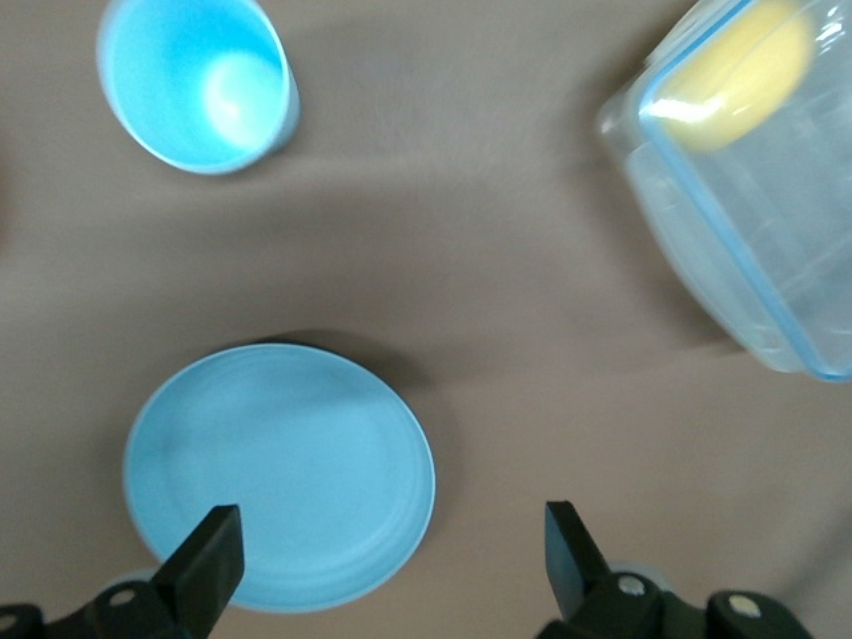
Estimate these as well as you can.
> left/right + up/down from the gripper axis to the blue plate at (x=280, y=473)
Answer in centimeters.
Go 9.0 centimeters left and 6.7 centimeters down.
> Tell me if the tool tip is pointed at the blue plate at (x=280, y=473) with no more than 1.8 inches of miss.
No
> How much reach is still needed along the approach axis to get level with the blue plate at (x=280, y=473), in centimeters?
The blue plate at (x=280, y=473) is 18.5 centimeters ahead.
